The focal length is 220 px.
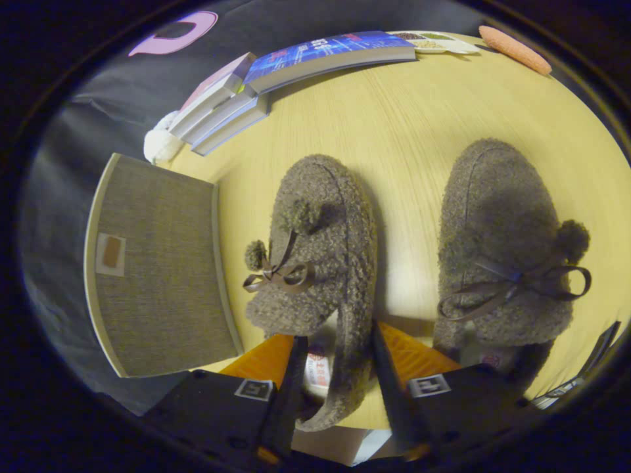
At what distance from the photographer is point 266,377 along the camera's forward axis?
0.074 meters

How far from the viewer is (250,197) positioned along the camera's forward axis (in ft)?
0.852

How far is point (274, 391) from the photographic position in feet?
0.198

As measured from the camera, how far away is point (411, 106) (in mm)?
179

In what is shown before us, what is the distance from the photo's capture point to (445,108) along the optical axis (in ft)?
0.526

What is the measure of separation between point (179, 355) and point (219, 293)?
0.108 meters

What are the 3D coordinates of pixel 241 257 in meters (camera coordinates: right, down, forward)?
(-0.089, 0.027, 0.247)

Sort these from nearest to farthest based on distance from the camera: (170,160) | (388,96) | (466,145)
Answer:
1. (466,145)
2. (388,96)
3. (170,160)

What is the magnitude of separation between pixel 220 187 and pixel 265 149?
96mm

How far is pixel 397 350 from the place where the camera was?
0.294 ft

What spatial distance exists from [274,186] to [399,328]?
213mm

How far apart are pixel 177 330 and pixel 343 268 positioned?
0.613ft

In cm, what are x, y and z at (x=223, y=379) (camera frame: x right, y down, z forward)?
(-4.0, 6.5, 6.2)

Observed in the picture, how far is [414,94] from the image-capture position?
0.586ft

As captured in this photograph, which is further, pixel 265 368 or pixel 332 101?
pixel 332 101

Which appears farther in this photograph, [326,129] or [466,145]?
[326,129]

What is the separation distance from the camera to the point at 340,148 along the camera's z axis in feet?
0.690

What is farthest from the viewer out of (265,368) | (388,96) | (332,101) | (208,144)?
(208,144)

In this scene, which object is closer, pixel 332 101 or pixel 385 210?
pixel 385 210

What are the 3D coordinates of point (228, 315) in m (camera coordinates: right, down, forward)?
(-0.112, 0.110, 0.239)

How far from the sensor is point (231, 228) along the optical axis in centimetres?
26.6

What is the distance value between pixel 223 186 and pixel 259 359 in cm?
27.9

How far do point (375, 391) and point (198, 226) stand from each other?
0.953 ft
